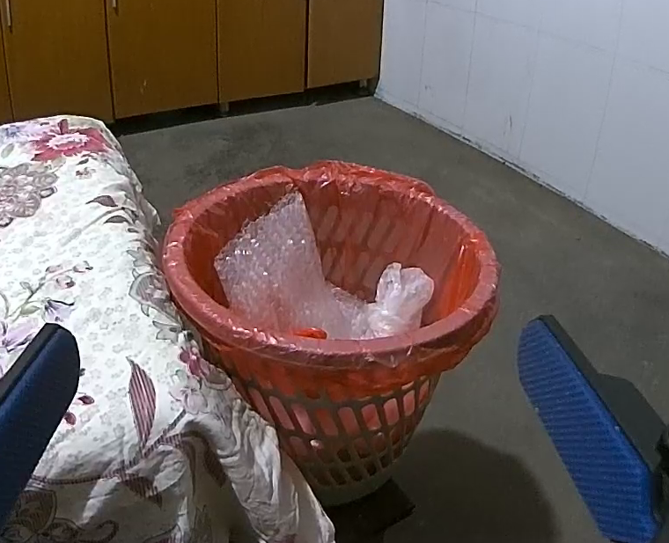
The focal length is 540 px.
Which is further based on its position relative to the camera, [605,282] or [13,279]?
[605,282]

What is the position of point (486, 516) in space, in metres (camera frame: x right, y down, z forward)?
(0.233, 0.385, 0.757)

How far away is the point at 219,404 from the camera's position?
34.0cm

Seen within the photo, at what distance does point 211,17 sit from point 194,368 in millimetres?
1798

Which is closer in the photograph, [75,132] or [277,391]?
[277,391]

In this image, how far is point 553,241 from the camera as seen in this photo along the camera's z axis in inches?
56.42

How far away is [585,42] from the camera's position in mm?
1377

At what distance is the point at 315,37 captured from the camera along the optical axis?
6.755 ft

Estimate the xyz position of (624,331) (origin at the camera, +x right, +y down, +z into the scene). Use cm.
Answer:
(65.9, 16.1, 111.4)

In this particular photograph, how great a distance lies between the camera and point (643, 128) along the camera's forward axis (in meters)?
1.310

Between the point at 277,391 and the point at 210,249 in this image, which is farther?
the point at 210,249

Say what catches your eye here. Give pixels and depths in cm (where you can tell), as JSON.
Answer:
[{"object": "crumpled clear plastic bag", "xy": [403, 296]}, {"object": "red liner", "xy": [333, 296], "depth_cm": 54.9}]

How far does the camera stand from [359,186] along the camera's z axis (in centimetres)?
57.0

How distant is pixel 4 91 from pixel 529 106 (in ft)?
5.917

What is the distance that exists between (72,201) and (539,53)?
1526mm

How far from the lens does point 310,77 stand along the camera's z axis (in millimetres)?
2156

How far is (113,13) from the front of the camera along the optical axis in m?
1.614

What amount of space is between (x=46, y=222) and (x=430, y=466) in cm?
67.6
